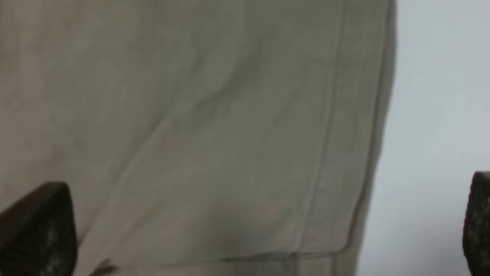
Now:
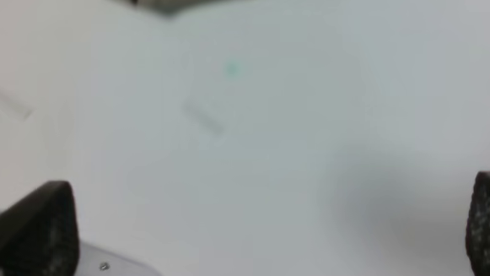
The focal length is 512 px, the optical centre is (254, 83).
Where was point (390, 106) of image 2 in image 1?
out of view
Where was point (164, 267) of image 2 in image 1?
out of view
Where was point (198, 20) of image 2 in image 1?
out of view
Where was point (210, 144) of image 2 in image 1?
out of view
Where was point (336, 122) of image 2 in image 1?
out of view
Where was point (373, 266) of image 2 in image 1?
out of view
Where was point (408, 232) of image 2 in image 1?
out of view
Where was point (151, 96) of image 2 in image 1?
out of view
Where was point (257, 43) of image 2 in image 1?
out of view
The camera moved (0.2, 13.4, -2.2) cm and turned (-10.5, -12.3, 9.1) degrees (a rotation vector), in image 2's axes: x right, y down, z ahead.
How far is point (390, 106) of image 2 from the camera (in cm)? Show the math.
In image 1: out of view, so can't triangulate
Estimated depth ≈ 32.8 cm
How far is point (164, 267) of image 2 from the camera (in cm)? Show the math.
In image 1: out of view, so can't triangulate
Estimated depth ≈ 35.6 cm
